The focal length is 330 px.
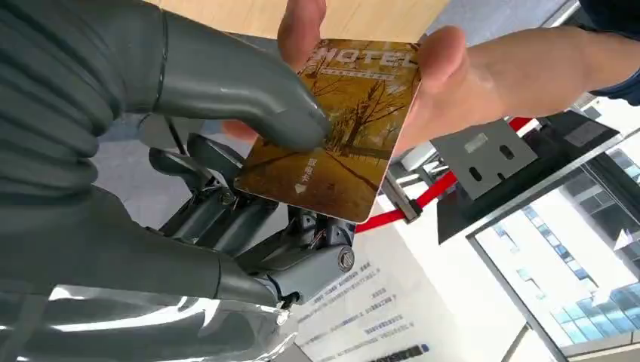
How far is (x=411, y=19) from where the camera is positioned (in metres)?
0.457

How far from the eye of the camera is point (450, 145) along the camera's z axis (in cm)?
94.2

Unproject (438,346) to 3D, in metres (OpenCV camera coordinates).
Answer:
(0.878, 1.222, 2.423)

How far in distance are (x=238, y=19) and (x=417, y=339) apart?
8.935 ft

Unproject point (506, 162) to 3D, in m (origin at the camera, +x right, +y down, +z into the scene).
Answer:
(0.481, -0.054, 0.839)

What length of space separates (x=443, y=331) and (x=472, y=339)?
0.653 ft

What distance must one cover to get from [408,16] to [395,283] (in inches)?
94.97

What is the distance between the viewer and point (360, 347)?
2813 mm

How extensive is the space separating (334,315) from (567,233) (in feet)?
7.672

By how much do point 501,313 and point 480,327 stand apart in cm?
33.3

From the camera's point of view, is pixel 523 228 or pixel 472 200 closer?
pixel 472 200

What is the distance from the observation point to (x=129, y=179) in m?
1.698

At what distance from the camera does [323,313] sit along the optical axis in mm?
2944

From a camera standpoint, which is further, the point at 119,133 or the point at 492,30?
the point at 492,30

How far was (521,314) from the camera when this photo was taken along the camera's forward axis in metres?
2.649

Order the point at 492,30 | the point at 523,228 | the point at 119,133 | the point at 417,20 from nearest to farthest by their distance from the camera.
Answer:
the point at 417,20 < the point at 119,133 < the point at 492,30 < the point at 523,228

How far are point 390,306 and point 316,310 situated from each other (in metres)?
0.716

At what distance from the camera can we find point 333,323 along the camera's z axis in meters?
2.905

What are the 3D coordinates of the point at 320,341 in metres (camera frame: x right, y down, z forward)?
(-0.002, 1.456, 2.994)

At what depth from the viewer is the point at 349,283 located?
9.162 ft

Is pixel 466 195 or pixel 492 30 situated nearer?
pixel 466 195

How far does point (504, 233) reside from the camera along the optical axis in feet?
10.784

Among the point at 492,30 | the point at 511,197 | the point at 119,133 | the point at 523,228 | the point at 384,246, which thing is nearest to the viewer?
the point at 511,197
